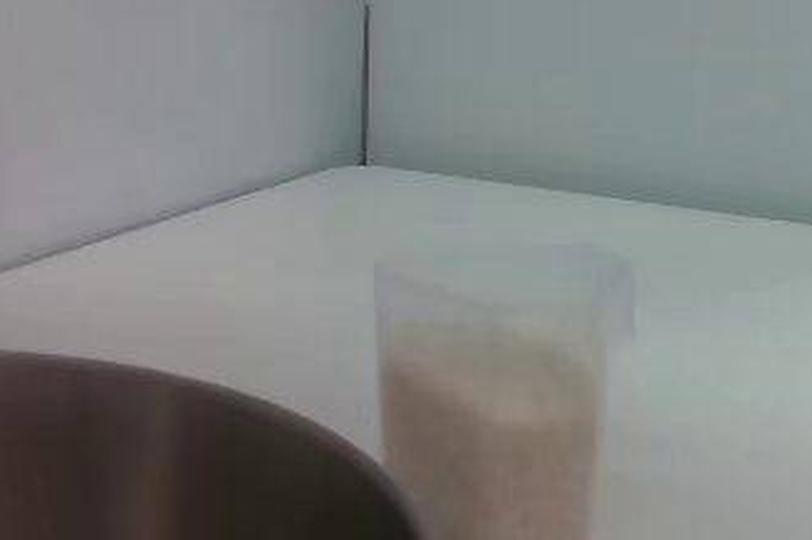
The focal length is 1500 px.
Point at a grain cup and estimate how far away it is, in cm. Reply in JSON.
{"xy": [496, 333], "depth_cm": 38.8}
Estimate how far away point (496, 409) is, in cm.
39.6
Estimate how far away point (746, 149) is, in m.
0.868
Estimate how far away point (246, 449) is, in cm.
36.8
